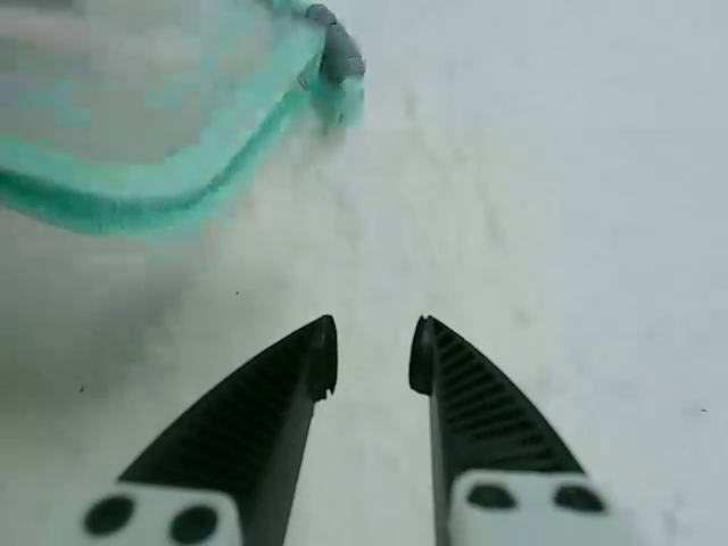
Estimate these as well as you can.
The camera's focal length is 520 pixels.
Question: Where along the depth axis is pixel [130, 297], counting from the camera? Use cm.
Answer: It's about 20.7 centimeters away.

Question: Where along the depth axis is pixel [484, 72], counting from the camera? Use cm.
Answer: It's about 24.8 centimeters away.

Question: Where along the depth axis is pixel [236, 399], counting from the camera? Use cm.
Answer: It's about 10.5 centimeters away.

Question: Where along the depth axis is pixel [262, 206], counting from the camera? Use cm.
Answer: It's about 22.1 centimeters away.

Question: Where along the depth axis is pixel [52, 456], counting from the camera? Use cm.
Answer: It's about 19.2 centimeters away.

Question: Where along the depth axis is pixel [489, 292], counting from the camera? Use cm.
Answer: It's about 22.4 centimeters away.

